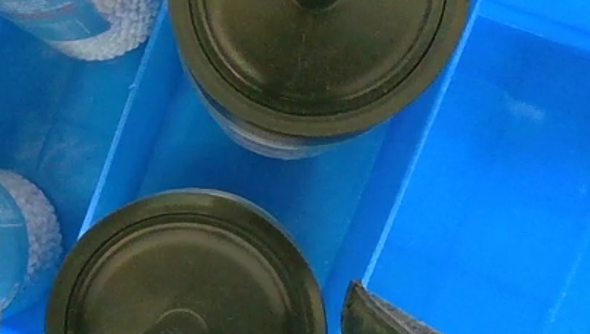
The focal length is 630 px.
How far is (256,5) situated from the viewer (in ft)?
0.436

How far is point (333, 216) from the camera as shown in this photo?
244mm

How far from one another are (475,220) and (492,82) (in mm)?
50

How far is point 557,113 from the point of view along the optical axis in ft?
0.821

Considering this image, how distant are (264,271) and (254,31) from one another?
0.050 m

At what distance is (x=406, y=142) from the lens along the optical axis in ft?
0.670

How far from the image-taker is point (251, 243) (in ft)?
0.441

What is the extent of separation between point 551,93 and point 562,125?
1.2cm

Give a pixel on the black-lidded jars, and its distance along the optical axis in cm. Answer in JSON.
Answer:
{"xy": [319, 5], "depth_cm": 13.0}

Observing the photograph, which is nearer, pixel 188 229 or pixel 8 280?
pixel 188 229

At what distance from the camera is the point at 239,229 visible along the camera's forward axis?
0.442ft

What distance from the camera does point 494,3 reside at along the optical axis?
0.236 meters

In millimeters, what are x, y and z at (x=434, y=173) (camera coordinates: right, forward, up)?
(50, 248, -3)

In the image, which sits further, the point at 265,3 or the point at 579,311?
the point at 579,311

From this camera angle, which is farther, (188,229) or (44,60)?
(44,60)

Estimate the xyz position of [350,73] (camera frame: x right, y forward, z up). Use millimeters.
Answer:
(10, 135, 19)

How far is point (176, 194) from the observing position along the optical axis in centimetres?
13.5

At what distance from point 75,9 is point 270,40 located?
2.83 inches
